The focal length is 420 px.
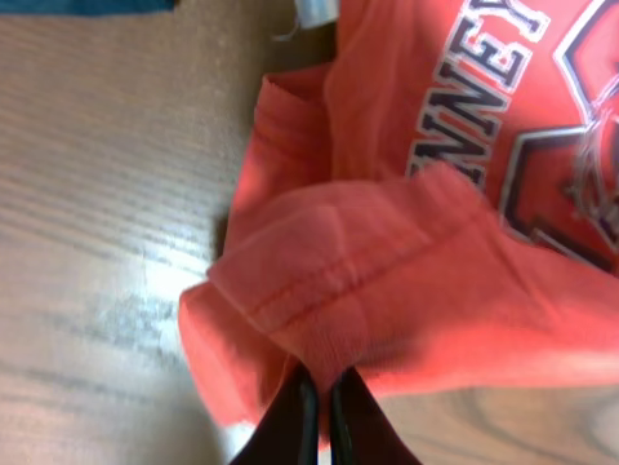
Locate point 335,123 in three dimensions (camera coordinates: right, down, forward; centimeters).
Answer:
(1.3, -5.4, 20.8)

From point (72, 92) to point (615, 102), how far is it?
10.98 inches

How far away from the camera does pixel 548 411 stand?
276 millimetres

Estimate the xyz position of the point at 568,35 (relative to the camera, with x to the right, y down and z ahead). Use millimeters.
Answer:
(138, -105, 216)

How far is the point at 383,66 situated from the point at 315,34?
3.7cm

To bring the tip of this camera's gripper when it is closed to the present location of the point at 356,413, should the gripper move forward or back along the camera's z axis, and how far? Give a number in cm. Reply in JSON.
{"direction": "back", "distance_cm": 2.9}

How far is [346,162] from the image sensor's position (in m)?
0.209

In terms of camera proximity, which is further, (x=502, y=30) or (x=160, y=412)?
(x=160, y=412)

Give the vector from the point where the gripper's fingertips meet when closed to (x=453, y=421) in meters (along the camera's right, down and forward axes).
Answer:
(0.091, 0.089, 0.172)

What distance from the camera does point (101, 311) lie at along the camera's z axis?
0.220m

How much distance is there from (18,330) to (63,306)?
26mm

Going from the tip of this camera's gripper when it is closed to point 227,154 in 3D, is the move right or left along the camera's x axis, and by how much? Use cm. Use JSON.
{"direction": "left", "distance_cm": 4.3}

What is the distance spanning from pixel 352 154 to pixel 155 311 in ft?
0.433

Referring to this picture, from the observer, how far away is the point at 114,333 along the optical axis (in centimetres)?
22.4

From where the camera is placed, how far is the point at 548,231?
0.242 metres

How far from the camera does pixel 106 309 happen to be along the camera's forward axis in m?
0.221

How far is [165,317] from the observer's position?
226 millimetres

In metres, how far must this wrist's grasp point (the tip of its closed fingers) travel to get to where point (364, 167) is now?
0.136

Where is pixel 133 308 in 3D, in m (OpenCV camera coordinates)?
(-0.092, 0.040, 0.222)

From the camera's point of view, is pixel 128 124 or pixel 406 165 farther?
pixel 406 165

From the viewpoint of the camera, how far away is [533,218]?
9.41 inches

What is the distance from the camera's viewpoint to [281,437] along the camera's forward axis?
0.061 m

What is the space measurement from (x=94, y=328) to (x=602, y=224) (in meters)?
0.292

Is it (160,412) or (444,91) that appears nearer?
(444,91)

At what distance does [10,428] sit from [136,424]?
0.064 m
